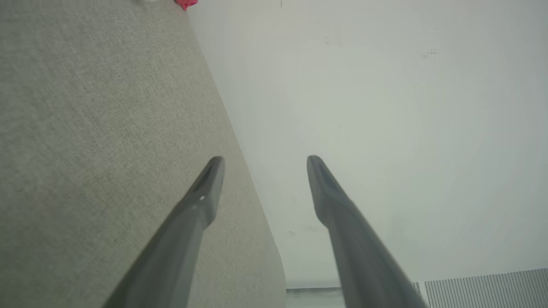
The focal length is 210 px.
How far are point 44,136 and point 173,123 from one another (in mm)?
126

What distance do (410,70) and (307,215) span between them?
0.64 metres

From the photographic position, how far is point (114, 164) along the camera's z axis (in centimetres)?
16.6

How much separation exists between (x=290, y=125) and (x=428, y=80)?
418 millimetres

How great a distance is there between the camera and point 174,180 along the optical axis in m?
0.23

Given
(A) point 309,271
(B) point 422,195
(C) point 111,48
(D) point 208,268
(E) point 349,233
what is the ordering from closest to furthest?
(E) point 349,233
(C) point 111,48
(D) point 208,268
(B) point 422,195
(A) point 309,271

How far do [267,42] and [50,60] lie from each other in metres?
0.50

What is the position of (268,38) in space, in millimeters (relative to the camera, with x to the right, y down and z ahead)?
(-12, -290, 550)

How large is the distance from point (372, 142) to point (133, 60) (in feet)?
2.25

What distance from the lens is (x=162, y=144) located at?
221mm

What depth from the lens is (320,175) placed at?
91mm

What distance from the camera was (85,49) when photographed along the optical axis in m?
0.15

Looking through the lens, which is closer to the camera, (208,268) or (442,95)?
(208,268)

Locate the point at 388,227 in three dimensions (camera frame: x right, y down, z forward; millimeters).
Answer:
(511, 352, 911)

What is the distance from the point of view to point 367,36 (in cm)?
53.6

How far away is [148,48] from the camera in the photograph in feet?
0.74

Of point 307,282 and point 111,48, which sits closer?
point 111,48

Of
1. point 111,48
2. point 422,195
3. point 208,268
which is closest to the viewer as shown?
point 111,48

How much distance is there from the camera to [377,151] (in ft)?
2.34

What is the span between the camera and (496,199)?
2.605 feet

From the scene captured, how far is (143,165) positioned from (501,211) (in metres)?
1.23

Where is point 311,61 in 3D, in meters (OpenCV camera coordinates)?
(0.105, -0.239, 0.574)

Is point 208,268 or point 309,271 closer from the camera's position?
point 208,268
